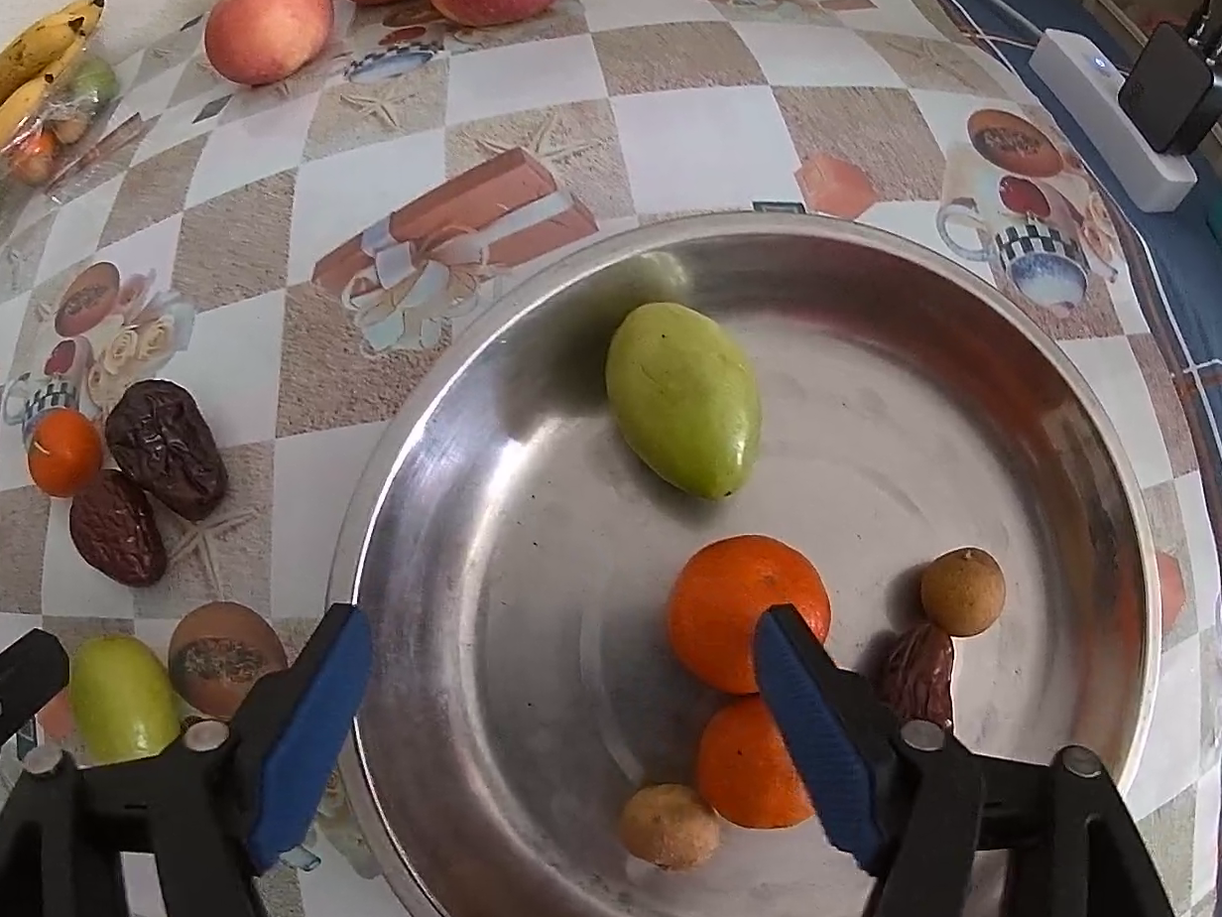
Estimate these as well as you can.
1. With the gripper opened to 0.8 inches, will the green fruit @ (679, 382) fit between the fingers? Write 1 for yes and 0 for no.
0
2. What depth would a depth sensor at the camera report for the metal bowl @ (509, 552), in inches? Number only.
6.8
